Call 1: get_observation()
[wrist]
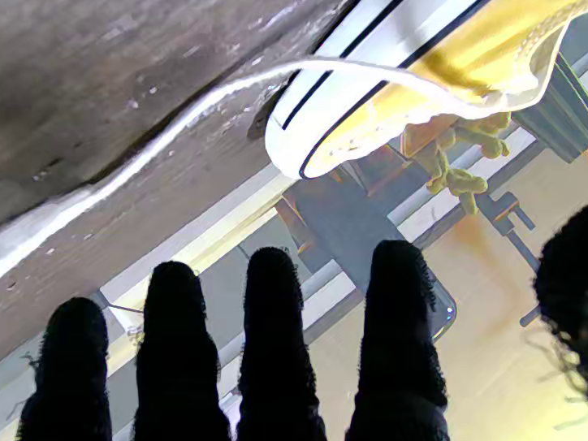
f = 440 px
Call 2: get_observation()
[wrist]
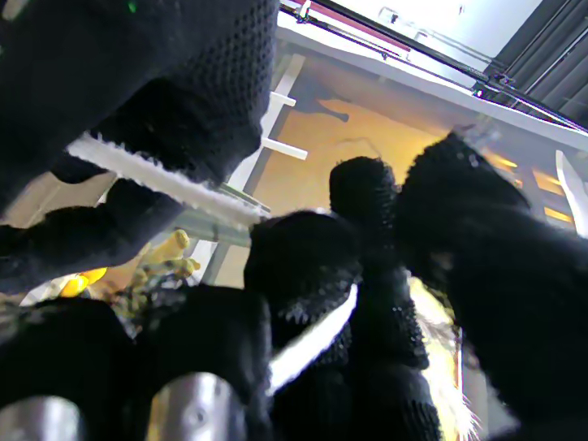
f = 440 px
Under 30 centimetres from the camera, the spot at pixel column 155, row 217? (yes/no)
Yes
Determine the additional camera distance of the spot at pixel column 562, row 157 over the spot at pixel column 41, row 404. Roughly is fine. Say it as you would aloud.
Eighty-seven centimetres
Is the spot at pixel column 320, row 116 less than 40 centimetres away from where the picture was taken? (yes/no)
No
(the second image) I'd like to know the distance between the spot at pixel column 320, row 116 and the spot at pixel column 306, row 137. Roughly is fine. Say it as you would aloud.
Seven centimetres
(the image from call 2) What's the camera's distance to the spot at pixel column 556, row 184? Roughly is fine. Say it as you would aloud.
Eighty-eight centimetres
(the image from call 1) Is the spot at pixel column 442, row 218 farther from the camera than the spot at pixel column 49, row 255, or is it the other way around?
The spot at pixel column 442, row 218
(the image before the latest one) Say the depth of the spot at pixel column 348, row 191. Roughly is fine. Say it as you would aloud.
Fifty-eight centimetres
